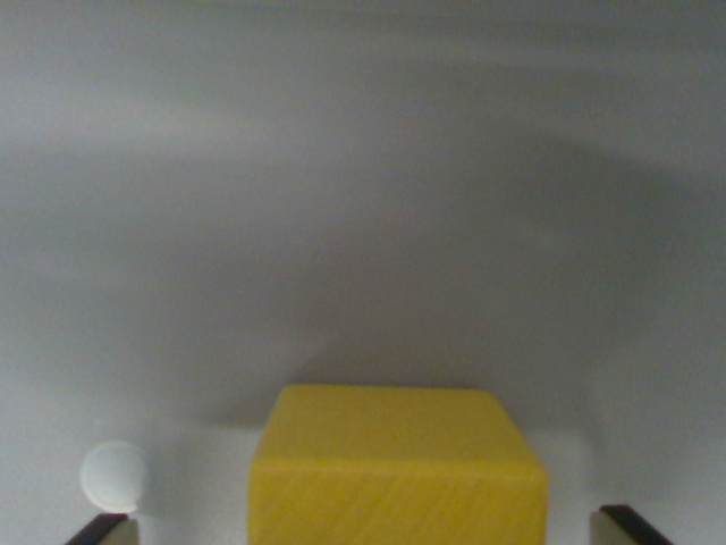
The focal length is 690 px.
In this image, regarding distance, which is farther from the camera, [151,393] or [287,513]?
[151,393]

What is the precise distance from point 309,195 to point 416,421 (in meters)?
0.05

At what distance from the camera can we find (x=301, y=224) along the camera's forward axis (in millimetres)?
138

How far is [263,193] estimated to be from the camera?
5.41 inches

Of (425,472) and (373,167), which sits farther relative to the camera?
(373,167)

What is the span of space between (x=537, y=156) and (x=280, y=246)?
54 millimetres

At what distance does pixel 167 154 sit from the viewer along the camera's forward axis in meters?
0.14

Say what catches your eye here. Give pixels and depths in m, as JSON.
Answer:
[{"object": "yellow cube", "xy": [396, 471], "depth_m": 0.101}]

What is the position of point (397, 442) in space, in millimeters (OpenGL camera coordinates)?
(5, -26, -110)

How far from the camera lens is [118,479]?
145 mm

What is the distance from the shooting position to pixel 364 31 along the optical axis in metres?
0.13

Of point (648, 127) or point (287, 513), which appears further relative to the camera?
point (648, 127)

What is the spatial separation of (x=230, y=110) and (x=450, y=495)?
8.2cm

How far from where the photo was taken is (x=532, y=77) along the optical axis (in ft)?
0.44

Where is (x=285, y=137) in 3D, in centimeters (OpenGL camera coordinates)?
(-1.6, 2.8, -13.6)

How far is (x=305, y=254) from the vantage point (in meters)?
0.14

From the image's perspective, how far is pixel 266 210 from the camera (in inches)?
5.43

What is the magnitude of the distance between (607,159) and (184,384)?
96 millimetres
